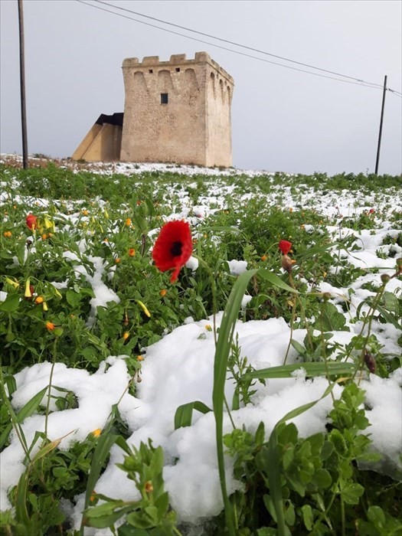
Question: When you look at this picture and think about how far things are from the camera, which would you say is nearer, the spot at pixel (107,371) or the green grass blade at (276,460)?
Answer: The green grass blade at (276,460)

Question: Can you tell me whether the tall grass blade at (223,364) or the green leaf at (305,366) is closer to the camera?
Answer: The tall grass blade

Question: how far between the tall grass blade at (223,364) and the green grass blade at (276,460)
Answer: 10.8 cm

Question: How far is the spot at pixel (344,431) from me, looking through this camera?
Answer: 48.4 cm

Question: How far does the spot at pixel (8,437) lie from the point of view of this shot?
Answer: 64.7 cm

